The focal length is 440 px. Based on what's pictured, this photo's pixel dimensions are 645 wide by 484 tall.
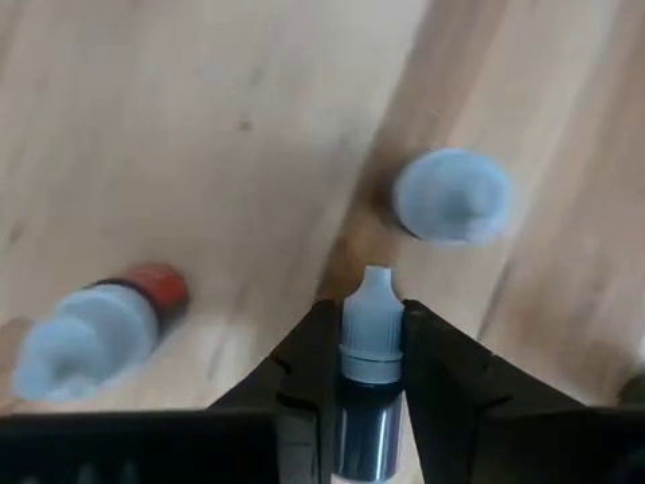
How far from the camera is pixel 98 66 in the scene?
4.08 inches

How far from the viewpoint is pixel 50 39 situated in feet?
0.338

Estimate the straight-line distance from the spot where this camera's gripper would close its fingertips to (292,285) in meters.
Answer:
0.022

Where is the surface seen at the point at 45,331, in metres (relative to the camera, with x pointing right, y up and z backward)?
(-0.046, -0.015, -0.072)

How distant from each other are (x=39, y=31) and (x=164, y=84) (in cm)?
3.1

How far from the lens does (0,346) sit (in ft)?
0.360

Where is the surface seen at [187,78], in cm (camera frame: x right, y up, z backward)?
(-3.2, 3.9, -10.5)

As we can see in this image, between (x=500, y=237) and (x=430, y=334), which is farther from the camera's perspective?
(x=500, y=237)

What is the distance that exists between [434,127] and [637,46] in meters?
0.055

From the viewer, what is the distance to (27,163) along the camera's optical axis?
106 millimetres

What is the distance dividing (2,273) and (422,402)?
0.104 m

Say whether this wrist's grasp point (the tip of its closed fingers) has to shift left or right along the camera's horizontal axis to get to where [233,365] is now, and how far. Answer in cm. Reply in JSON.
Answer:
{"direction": "left", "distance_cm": 3.5}

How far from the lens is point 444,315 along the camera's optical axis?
0.113 m

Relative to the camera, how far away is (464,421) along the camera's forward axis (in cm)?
6.3

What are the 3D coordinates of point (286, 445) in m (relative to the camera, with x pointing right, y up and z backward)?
(-0.003, -0.019, -0.040)

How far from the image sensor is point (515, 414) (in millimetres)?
55

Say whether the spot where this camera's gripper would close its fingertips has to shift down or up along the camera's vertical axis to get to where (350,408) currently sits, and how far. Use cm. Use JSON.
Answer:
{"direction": "down", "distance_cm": 1.7}

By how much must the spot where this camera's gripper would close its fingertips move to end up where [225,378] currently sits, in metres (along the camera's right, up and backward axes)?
(-0.038, -0.016, -0.004)

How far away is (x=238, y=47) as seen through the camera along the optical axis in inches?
4.10

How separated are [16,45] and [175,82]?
0.038 metres

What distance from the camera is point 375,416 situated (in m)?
0.094

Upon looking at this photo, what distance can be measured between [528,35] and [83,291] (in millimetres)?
116

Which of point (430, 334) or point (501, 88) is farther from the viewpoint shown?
point (501, 88)

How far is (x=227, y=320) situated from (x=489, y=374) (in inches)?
2.63

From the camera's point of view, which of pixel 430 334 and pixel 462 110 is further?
pixel 462 110
